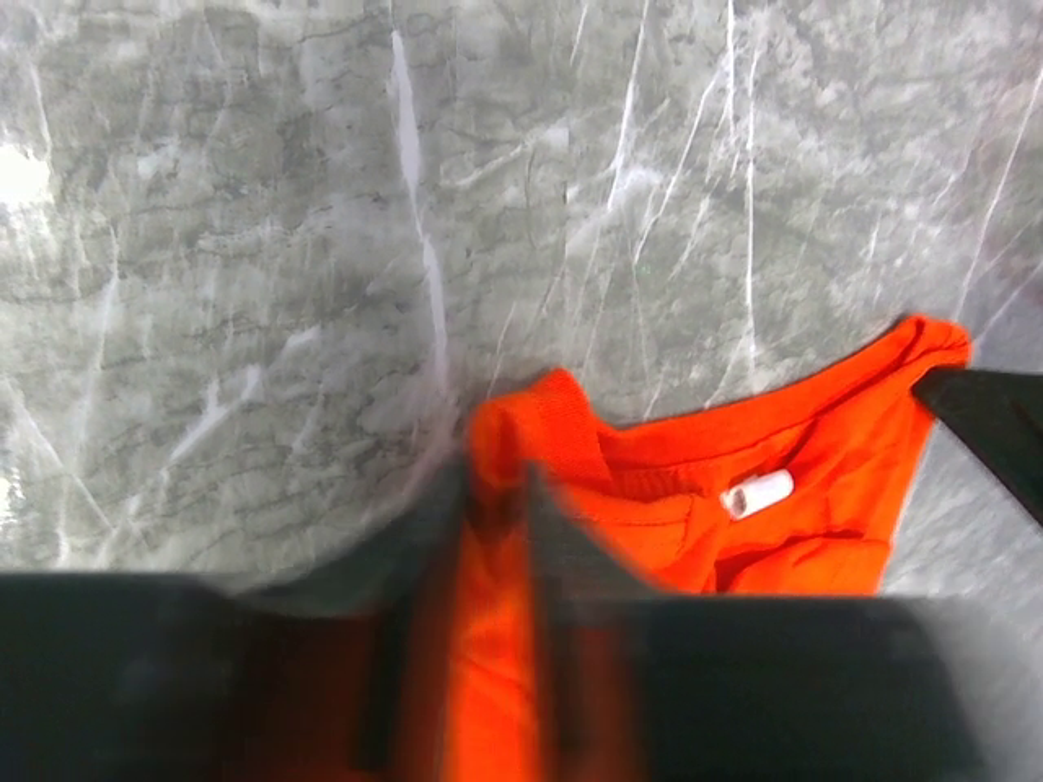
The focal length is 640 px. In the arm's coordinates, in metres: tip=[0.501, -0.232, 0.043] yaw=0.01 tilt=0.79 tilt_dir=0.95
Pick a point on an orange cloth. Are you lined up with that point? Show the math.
Orange cloth: pixel (844, 430)
Where the gripper would land if lowered straight down: (449, 439)
Offset right in the image ≈ 0.156 m
Offset up in the image ≈ -0.021 m
Image right, in the arm's axes = (cos(yaw), sin(yaw)) = (cos(0.01), sin(0.01)) = (1.000, 0.010)
Image up, in the arm's axes = (-sin(yaw), cos(yaw)) = (-0.010, 1.000)
Move = offset right · image right + offset up · image up = 0.156 · (1.000, 0.010) + (-0.021) · (-0.010, 1.000) = (0.156, -0.019) m
New position = tip + move = (0.501, -0.232) + (0.156, -0.019) = (0.657, -0.251) m
Length of the move = √(0.156² + (-0.019)²) = 0.157 m
Lined up (within 0.02 m)? 0.157 ≥ 0.02, so no
